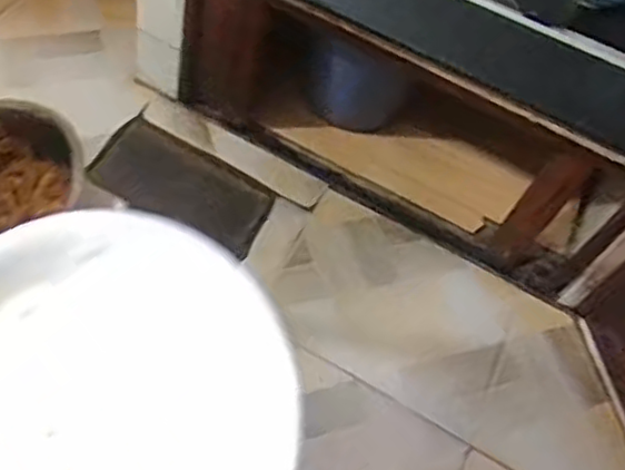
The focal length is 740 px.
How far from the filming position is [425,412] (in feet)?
4.862

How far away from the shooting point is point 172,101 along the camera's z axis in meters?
1.748

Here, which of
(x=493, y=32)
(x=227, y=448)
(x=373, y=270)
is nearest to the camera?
(x=227, y=448)

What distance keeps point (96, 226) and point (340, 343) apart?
3.856 ft

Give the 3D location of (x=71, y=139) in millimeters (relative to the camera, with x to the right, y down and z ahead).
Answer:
(-255, -100, 758)

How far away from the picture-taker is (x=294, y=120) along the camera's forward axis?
5.589ft

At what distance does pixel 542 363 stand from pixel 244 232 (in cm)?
66.5

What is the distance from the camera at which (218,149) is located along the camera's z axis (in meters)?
1.733

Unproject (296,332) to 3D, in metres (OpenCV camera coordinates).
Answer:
(-0.036, 0.190, 1.539)

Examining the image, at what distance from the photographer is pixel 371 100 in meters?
1.669

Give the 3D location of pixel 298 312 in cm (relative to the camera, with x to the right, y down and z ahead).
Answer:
(-3.2, 15.2, 155.4)

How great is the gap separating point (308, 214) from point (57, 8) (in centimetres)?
91.7

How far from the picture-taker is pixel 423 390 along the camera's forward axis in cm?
148.7

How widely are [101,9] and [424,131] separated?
914 millimetres

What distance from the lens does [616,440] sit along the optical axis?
1.517 meters

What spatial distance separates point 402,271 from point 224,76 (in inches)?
23.32

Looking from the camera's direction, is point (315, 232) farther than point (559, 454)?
Yes

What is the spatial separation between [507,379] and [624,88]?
0.600m

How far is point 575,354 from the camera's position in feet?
5.255

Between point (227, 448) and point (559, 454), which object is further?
point (559, 454)

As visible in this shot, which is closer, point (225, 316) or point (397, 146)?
point (225, 316)

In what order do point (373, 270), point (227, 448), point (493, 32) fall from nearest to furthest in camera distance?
point (227, 448) < point (493, 32) < point (373, 270)

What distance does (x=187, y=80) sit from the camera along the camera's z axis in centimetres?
169.0
